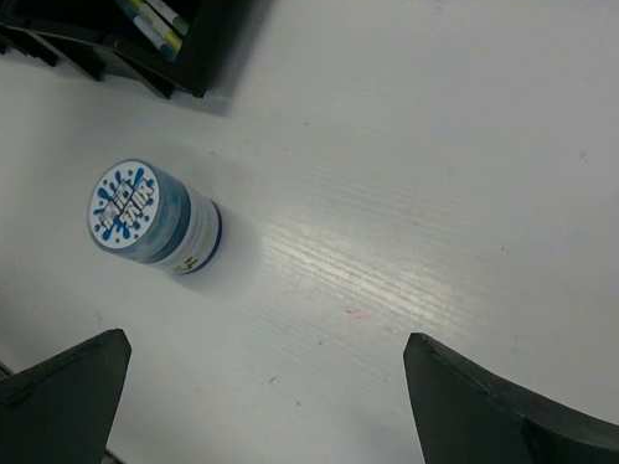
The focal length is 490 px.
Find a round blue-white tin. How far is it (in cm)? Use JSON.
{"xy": [145, 217], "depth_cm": 30.0}
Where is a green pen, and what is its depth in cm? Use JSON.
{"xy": [170, 13], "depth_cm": 40.4}
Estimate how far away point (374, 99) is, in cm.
32.6
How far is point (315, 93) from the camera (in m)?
0.346
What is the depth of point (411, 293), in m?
0.293
